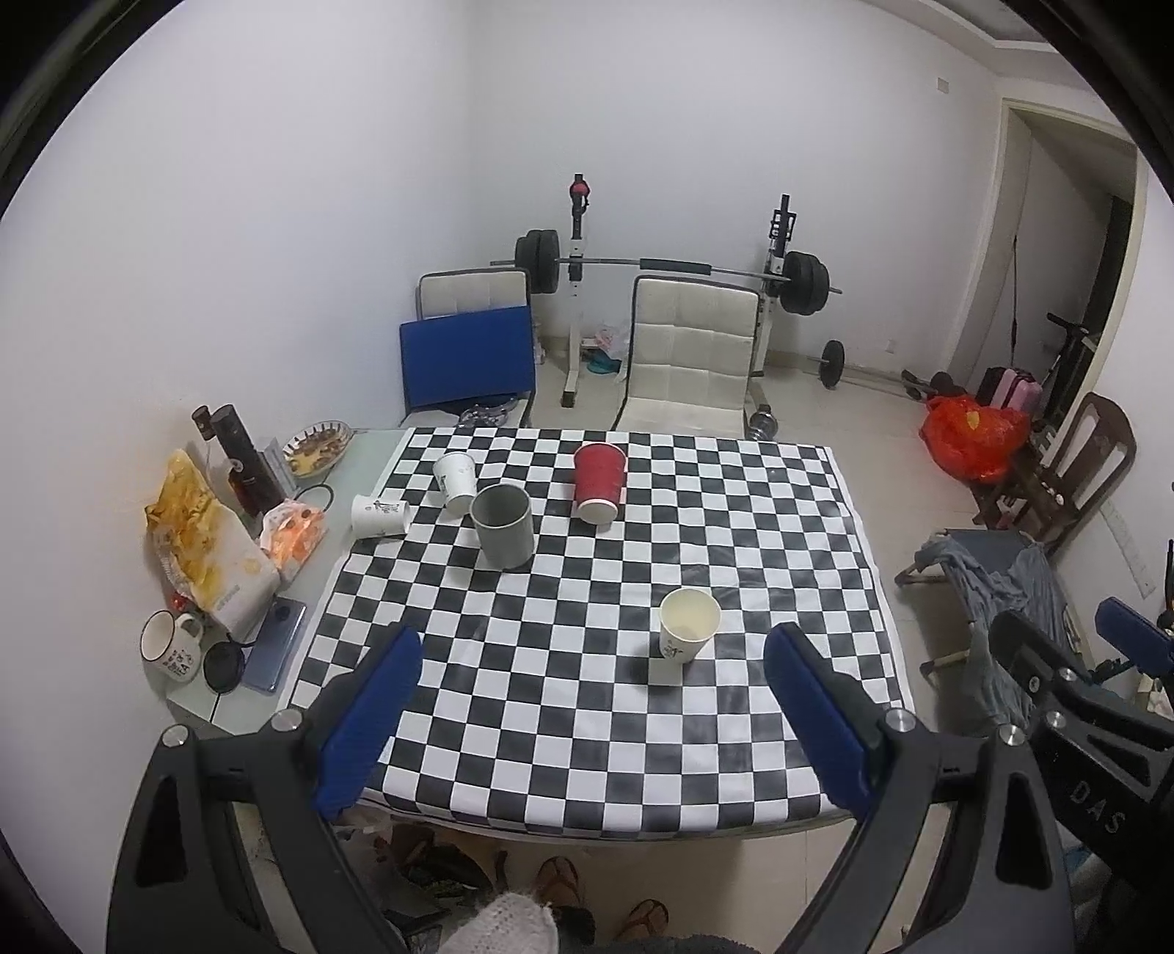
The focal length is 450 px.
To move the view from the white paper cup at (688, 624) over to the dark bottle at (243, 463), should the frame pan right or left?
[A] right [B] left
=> [B]
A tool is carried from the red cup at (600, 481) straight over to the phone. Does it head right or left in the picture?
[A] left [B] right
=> [A]
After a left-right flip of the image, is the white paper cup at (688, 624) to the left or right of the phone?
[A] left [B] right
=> [A]
